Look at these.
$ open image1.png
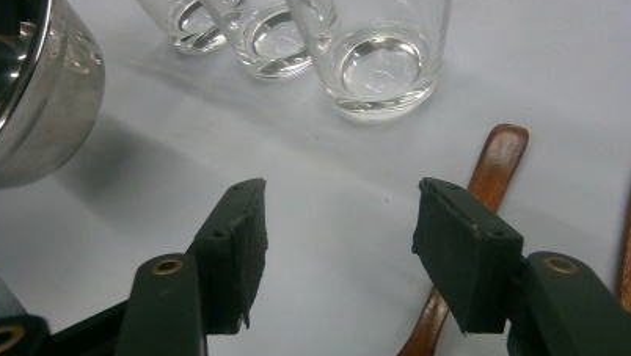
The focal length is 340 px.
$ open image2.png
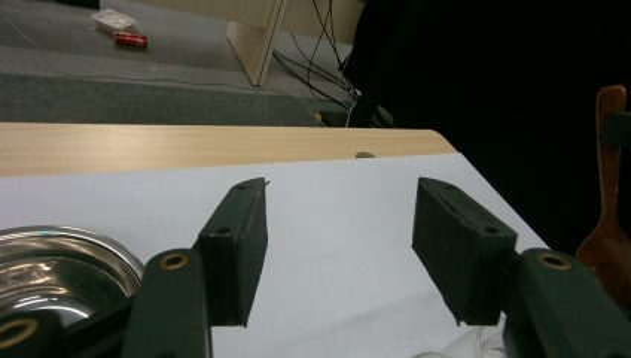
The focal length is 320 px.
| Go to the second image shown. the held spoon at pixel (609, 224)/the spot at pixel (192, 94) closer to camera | The held spoon at pixel (609, 224). |
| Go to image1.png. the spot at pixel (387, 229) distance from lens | 15.4 cm. |
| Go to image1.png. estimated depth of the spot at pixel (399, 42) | 19.0 cm. |
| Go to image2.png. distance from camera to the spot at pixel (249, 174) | 36.9 cm. |
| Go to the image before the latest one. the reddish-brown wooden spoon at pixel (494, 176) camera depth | 14.7 cm. |
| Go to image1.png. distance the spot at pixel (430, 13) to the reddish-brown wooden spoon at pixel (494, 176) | 9.3 cm. |
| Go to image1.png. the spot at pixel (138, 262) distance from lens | 18.0 cm. |
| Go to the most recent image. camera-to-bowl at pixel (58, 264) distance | 20.7 cm. |
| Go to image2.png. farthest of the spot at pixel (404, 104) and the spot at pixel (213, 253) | The spot at pixel (404, 104). |
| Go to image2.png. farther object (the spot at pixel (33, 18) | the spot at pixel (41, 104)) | The spot at pixel (33, 18). |
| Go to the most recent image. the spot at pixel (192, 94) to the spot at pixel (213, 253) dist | 166.0 cm. |
